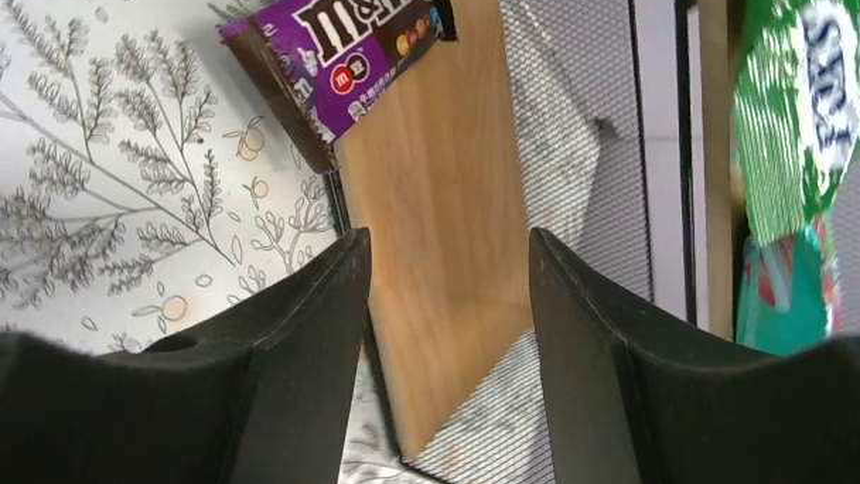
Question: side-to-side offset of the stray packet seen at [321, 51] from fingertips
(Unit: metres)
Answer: left: 0.049

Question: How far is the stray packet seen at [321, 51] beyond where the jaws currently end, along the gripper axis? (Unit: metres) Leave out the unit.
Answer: 0.089

